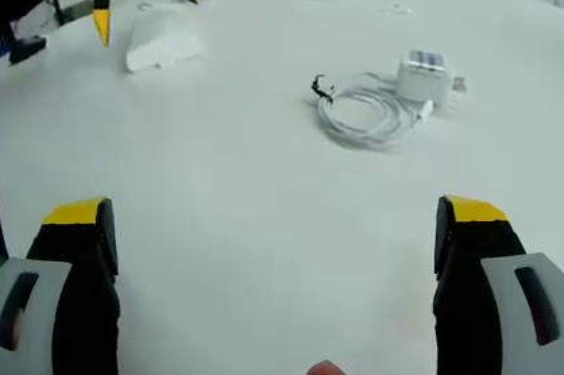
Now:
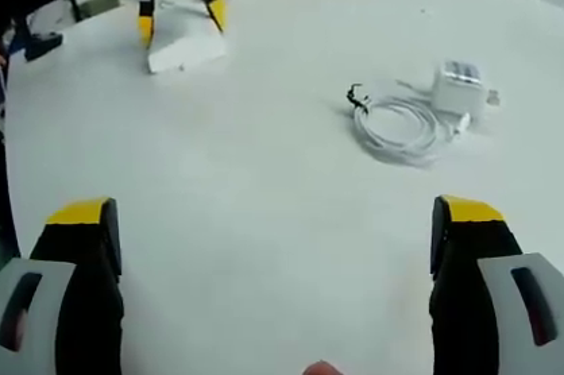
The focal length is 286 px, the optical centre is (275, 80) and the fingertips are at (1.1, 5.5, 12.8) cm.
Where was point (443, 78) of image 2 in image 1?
[406, 67]
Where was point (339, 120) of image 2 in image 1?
[305, 111]
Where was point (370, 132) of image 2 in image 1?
[333, 120]
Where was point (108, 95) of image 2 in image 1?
[89, 94]
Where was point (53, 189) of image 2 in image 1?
[41, 190]
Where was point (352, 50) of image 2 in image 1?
[322, 45]
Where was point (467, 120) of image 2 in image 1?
[430, 106]
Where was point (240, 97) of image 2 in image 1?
[213, 92]
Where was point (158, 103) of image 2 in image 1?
[137, 102]
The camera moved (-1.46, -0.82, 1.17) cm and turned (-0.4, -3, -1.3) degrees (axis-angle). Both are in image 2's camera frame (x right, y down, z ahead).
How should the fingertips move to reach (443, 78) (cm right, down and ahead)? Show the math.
Match in image 1: (406, 67)
Lens distortion: too large to triangulate
Depth ≈ 19.6 cm
Right of the camera ≈ 13.1 cm
Down from the camera ≈ -0.1 cm
Offset = (right, down, depth) - fingertips = (13.1, -0.1, 19.6) - (1.1, 5.5, 12.8) = (12.0, -5.6, 6.8) cm
Would the fingertips close on that exact spot? no
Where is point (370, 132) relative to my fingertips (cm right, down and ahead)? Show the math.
Match in image 1: (333, 120)
Lens distortion: too large to triangulate
Depth ≈ 19.2 cm
Right of the camera ≈ 6.7 cm
Down from the camera ≈ 3.7 cm
Offset = (right, down, depth) - fingertips = (6.7, 3.7, 19.2) - (1.1, 5.5, 12.8) = (5.6, -1.8, 6.4) cm
Would the fingertips close on that exact spot? no
